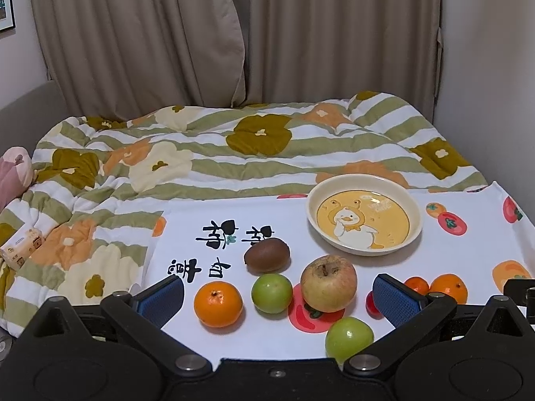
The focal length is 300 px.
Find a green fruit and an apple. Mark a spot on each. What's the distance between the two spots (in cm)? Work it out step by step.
Green fruit: at (272, 290), depth ≈ 34.7 cm
Apple: at (329, 281), depth ≈ 33.1 cm
Gap in the image plane ≈ 6.8 cm
Depth gap = 34.7 − 33.1 = 1.6 cm
Straight-line distance = √(gap in the image plane² + depth gap²) = √(6.8² + 1.6²) = 7.0 cm
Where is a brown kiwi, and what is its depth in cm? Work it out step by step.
Location: (270, 254)
Opposite edges: (245, 263), (288, 249)
Apparent size = √((288 − 245)² + (263 − 249)²) = 45 px
Actual size ≈ 6.5 cm
Distance from the camera = focal length × actual size ÷ apparent size = 300 × 6.5 ÷ 45 = 43.3 cm
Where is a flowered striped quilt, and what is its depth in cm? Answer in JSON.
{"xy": [107, 180], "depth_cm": 96.4}
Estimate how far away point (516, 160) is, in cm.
83.5
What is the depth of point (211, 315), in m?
0.331
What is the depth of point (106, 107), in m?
1.390
